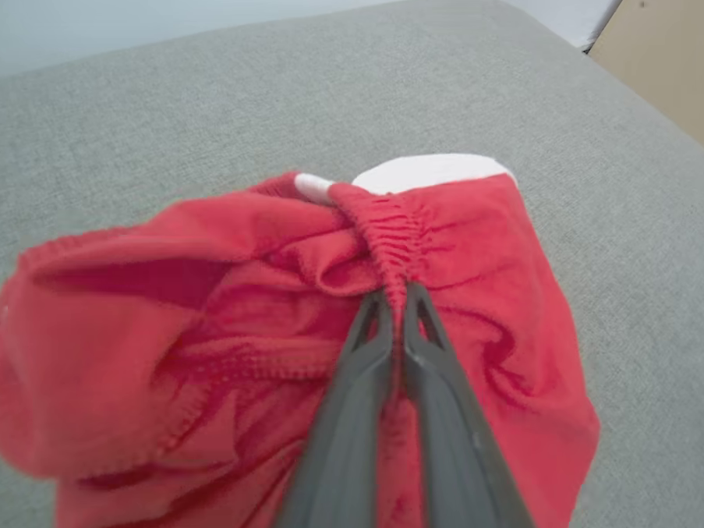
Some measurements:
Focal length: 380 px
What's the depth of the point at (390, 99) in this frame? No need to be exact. 10 in
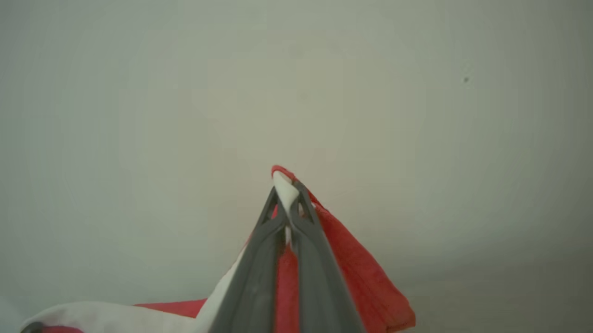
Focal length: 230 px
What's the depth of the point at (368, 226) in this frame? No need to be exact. 16 in
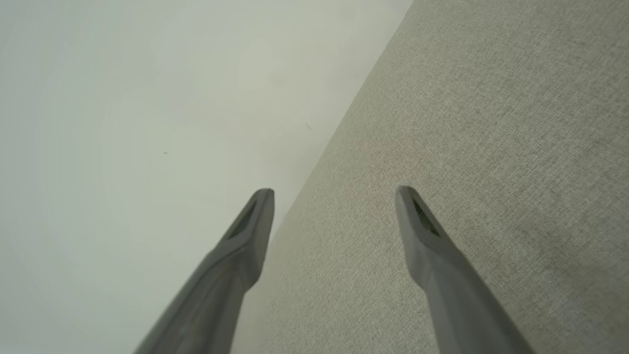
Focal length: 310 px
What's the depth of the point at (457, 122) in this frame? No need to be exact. 8 in
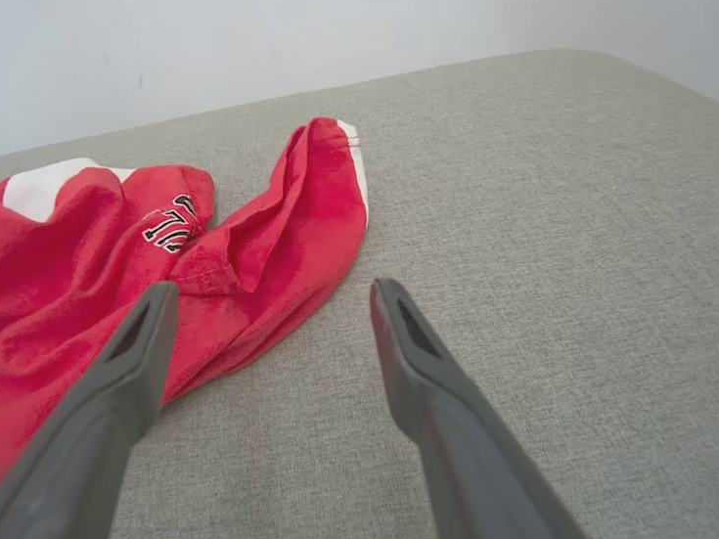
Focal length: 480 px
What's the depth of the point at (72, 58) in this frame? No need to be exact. 22 in
